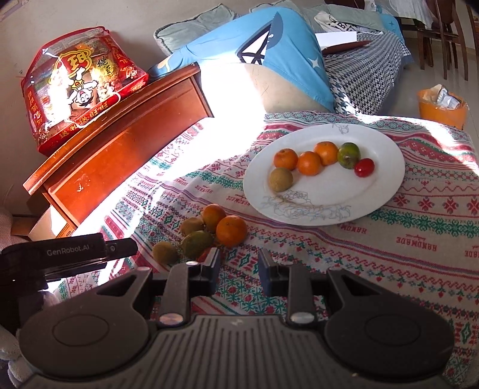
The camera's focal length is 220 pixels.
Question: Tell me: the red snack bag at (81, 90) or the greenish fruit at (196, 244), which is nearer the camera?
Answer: the greenish fruit

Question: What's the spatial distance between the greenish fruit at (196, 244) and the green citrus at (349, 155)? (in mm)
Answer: about 195 mm

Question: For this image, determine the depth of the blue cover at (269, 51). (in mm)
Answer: about 344 mm

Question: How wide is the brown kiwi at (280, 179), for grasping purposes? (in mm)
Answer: about 30 mm

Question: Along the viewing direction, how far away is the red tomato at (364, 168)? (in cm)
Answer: about 21.3 cm

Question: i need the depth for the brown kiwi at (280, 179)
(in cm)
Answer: about 25.4 cm

